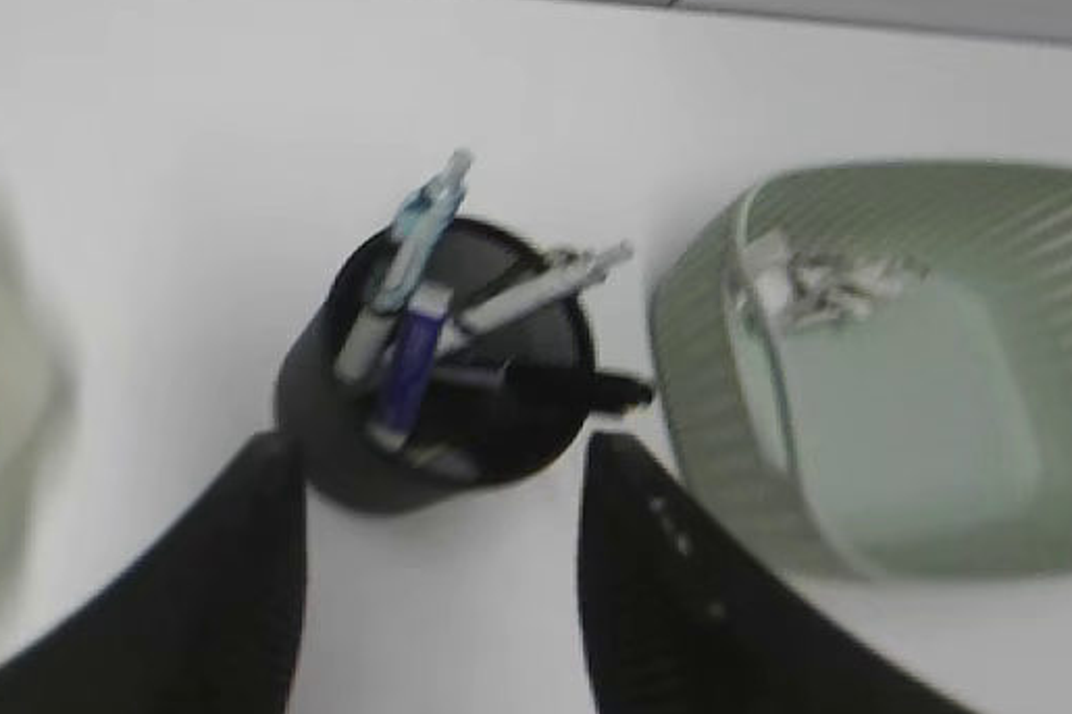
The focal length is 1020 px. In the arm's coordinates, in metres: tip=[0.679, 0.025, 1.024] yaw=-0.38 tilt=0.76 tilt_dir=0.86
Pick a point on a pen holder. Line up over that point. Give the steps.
Pen holder: at (454, 404)
Spot straight below the gripper: (205, 572)
Error right in the picture ≈ 0.064 m
Error up in the picture ≈ 0.048 m
Picture right, in the arm's axes = (cos(yaw), sin(yaw)) = (cos(-0.38), sin(-0.38)) = (0.929, -0.371)
Picture up, in the arm's axes = (-sin(yaw), cos(yaw)) = (0.371, 0.929)
Move = error right · picture right + error up · picture up = 0.064 · (0.929, -0.371) + 0.048 · (0.371, 0.929) = (0.077, 0.021) m
Goal = tip + move = (0.679, 0.025) + (0.077, 0.021) = (0.756, 0.046) m
Distance to move = √(0.077² + 0.021²) = 0.080 m
Lined up to begin with (within 0.02 m)? 0.080 ≥ 0.02, so no
